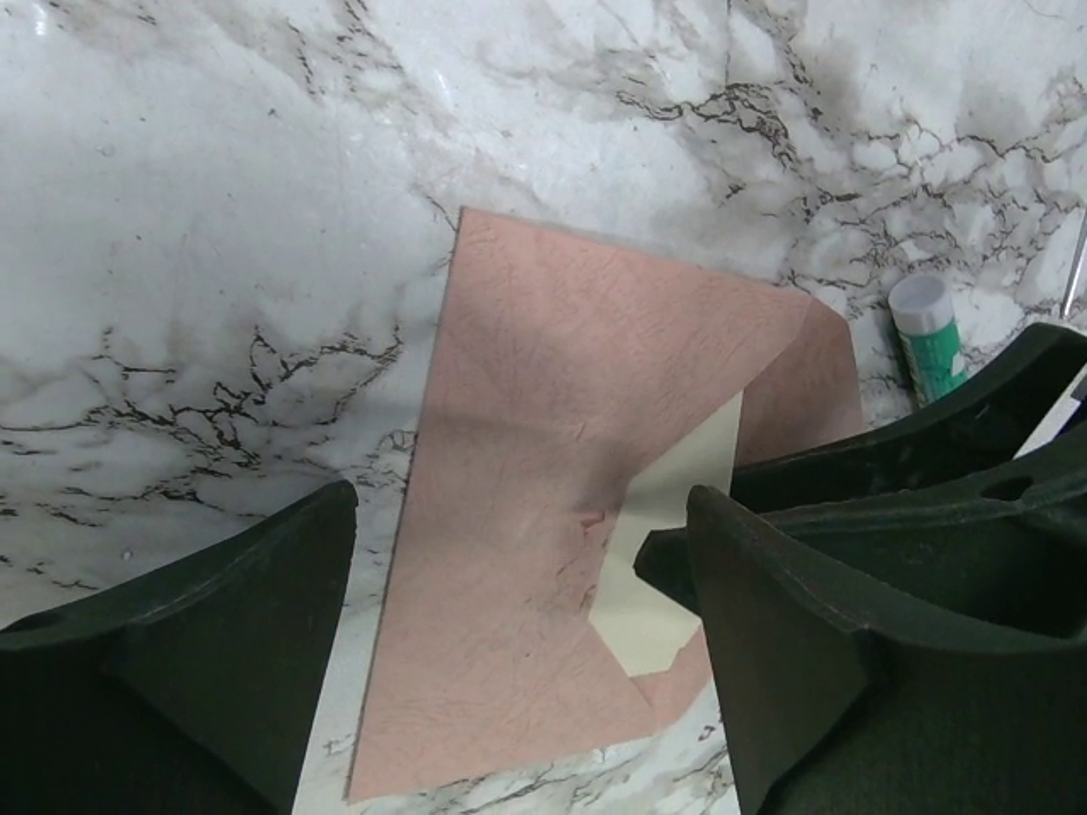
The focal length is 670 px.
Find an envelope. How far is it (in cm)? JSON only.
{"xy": [586, 364], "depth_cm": 17.6}
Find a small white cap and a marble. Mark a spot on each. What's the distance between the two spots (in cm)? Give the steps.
Small white cap: pixel (923, 306), depth ≈ 23.3 cm
Marble: pixel (235, 177), depth ≈ 11.8 cm
Offset in the image plane ≈ 18.8 cm
Depth offset = 23.3 - 11.8 = 11.5 cm
Straight-line distance = sqrt(offset in the image plane^2 + depth offset^2) = sqrt(18.8^2 + 11.5^2) = 22.0 cm
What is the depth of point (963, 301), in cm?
27.8
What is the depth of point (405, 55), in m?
0.13
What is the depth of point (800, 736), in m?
0.08
